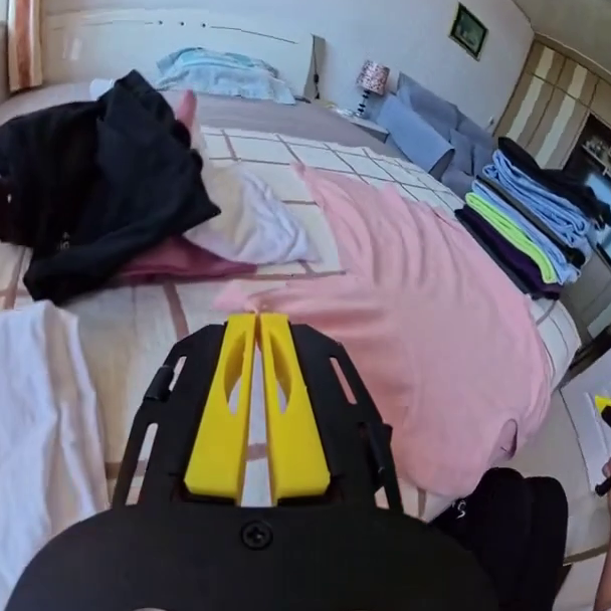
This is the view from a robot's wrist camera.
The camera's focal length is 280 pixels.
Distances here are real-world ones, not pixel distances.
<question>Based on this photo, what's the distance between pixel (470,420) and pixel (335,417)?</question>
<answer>Around 297 millimetres.</answer>
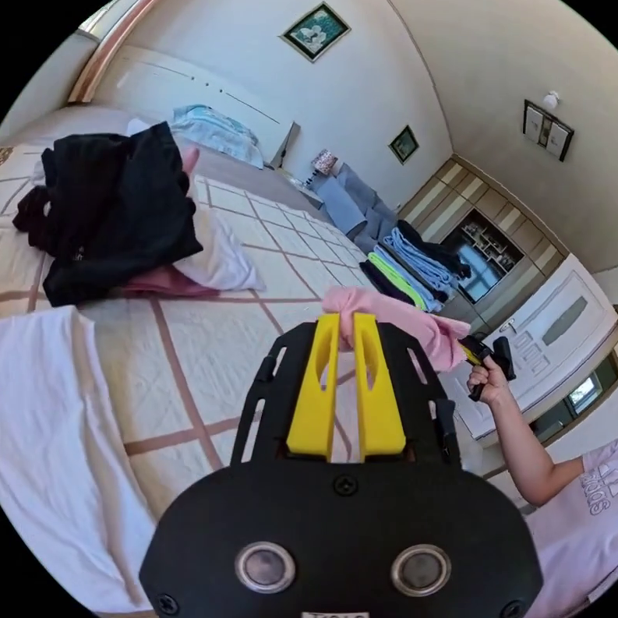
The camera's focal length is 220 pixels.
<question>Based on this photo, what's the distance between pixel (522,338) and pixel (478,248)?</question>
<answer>Around 2174 millimetres.</answer>
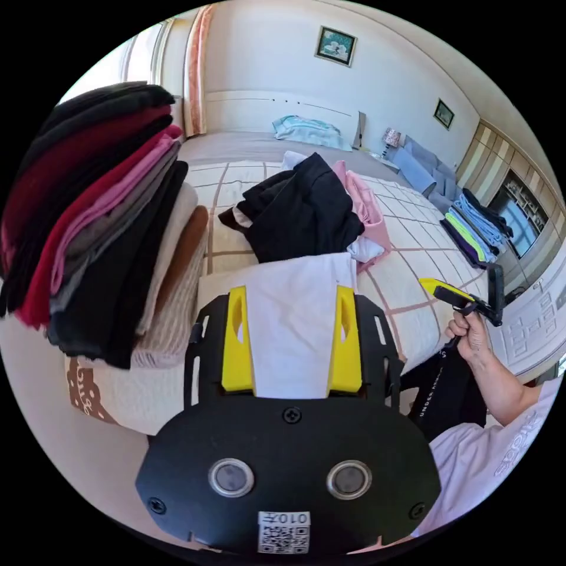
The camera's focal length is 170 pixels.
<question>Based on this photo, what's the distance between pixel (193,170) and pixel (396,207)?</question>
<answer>Around 945 millimetres.</answer>
